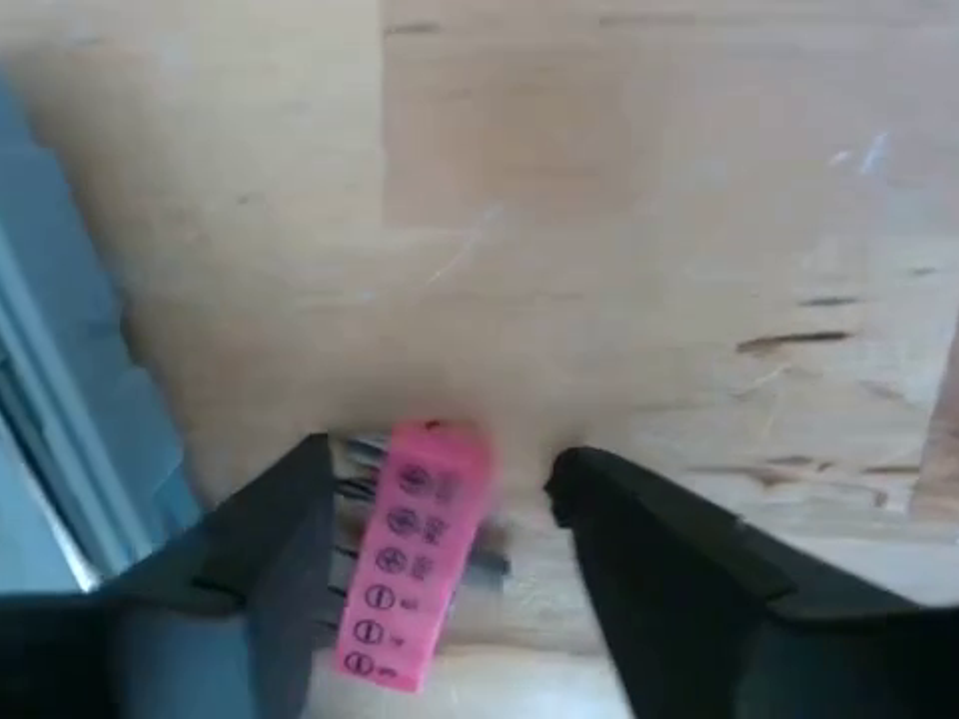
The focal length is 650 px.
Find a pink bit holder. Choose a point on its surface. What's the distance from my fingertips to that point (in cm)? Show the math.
Where the fingertips would meet: pixel (469, 471), depth ~ 10.9 cm
Pink bit holder: pixel (412, 550), depth ~ 11.3 cm
Forward = object depth - fingertip depth = 11.3 - 10.9 = 0.4 cm
Right of the fingertips ~ -1.0 cm
Down from the fingertips ~ 1.4 cm
Total distance = sqrt(forward**2 + right**2 + down**2) = sqrt(0.4**2 + (-1.0)**2 + 1.4**2) = 1.8 cm
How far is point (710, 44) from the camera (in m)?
0.086
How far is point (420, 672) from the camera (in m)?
0.119
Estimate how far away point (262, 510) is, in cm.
7.5
